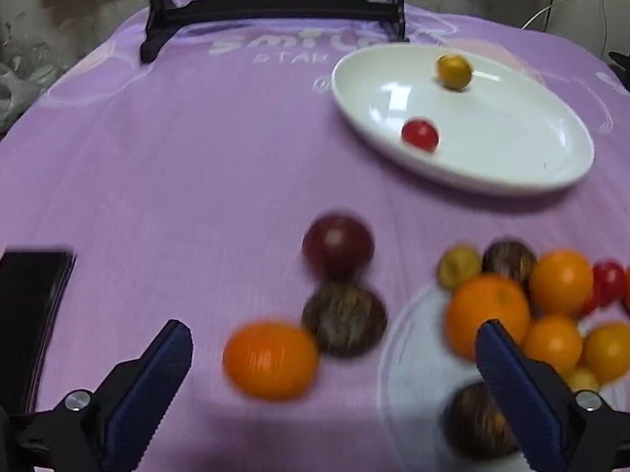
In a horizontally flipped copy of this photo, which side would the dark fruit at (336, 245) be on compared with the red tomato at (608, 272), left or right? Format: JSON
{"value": "right"}
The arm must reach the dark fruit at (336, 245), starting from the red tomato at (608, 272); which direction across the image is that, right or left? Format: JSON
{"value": "left"}
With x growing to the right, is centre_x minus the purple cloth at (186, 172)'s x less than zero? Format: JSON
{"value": "no"}
